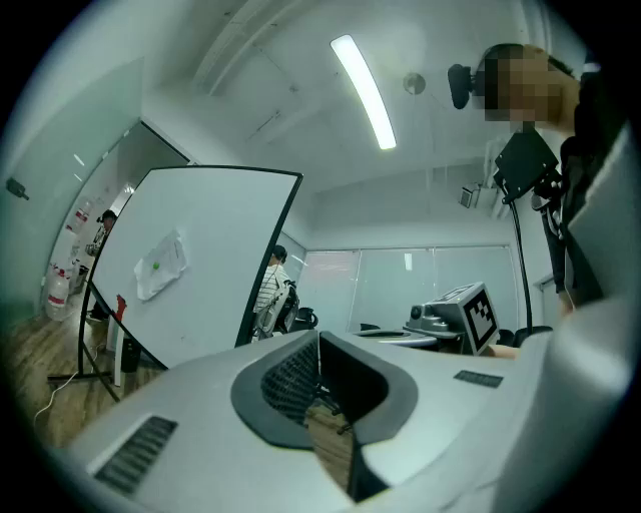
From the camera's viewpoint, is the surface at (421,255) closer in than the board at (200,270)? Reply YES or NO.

NO

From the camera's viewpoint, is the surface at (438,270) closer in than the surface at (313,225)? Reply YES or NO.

YES

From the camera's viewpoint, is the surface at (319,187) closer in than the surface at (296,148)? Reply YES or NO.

NO

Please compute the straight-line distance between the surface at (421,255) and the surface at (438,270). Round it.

approximately 0.3 m

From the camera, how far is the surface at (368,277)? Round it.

approximately 2.2 m

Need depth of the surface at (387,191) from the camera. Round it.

approximately 2.5 m

